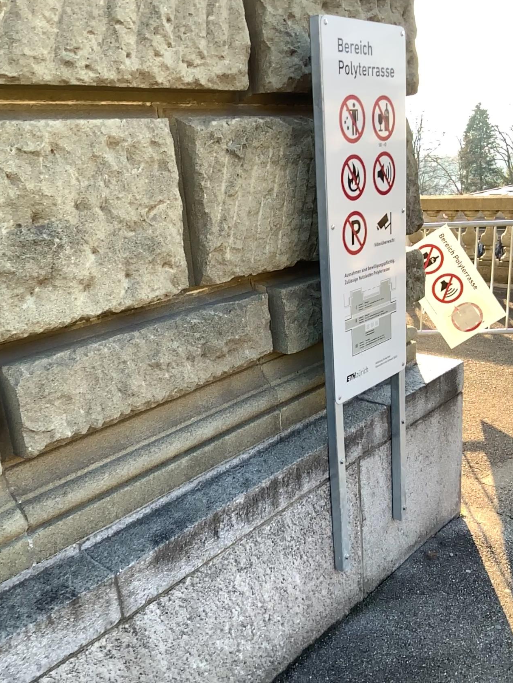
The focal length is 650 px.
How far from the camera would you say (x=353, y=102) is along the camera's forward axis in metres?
1.89

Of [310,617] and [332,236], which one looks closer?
[332,236]

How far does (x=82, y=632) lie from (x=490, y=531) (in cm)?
169

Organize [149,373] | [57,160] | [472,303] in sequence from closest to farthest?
1. [57,160]
2. [149,373]
3. [472,303]

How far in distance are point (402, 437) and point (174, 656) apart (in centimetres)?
112

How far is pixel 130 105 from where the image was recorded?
1.55 metres

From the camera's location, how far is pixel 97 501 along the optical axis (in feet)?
5.29

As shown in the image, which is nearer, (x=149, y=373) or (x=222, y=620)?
(x=149, y=373)

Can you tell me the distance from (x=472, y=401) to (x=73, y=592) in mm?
3387

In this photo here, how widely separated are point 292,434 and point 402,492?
60 cm

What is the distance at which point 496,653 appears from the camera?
2.09 m

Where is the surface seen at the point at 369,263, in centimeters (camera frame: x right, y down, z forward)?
(36, -25, 205)

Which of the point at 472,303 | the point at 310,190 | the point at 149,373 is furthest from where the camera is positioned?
the point at 472,303

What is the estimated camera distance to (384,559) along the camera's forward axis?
245cm

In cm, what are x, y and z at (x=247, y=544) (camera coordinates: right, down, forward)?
(-3, 58, 184)

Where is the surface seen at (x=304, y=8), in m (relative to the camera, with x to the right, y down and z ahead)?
(0.14, -0.99, 1.93)

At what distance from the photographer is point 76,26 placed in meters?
1.39

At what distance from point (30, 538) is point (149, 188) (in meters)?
0.88

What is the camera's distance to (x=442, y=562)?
101 inches

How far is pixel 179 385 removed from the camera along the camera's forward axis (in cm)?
174

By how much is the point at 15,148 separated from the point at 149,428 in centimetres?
78

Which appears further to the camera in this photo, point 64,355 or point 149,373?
point 149,373

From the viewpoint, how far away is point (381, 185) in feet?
6.66
